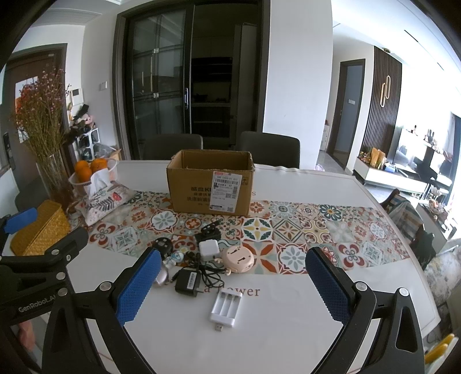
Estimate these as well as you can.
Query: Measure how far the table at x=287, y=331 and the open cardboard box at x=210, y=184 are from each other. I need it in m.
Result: About 0.396 m apart.
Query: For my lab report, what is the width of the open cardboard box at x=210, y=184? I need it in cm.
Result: 23.5 cm
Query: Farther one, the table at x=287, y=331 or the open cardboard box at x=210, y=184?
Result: That would be the open cardboard box.
